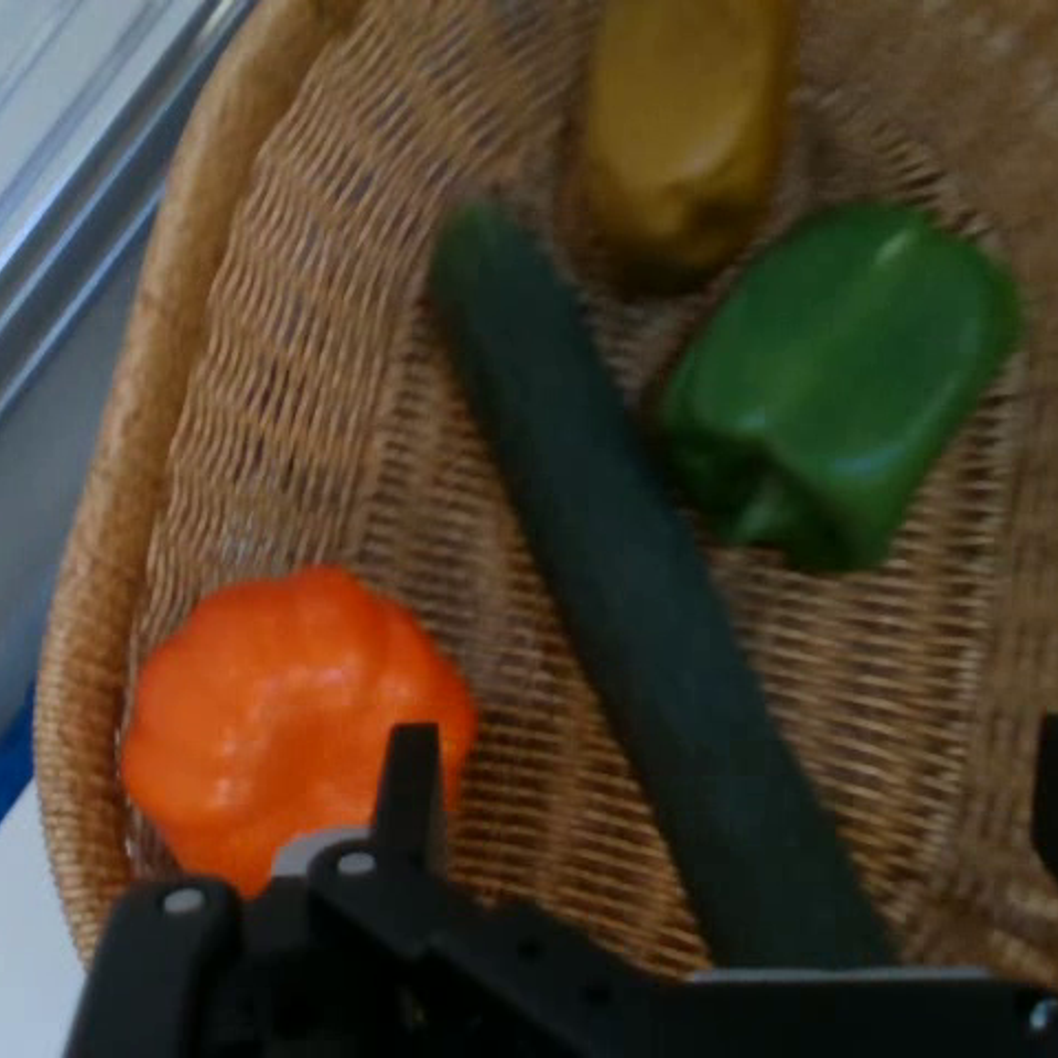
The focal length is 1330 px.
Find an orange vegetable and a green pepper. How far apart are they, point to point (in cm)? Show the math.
Orange vegetable: pixel (274, 717), depth: about 29.4 cm
Green pepper: pixel (847, 378), depth: about 29.8 cm
Offset in the image plane: about 14.8 cm
Depth offset = 29.8 - 29.4 = 0.4 cm
Distance = sqrt(offset in the image plane^2 + depth offset^2) = sqrt(14.8^2 + 0.4^2) = 14.8 cm
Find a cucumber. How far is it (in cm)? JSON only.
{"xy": [627, 598], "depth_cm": 30.4}
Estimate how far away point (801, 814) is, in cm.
28.2
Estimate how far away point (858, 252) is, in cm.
30.7
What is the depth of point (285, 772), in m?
0.297
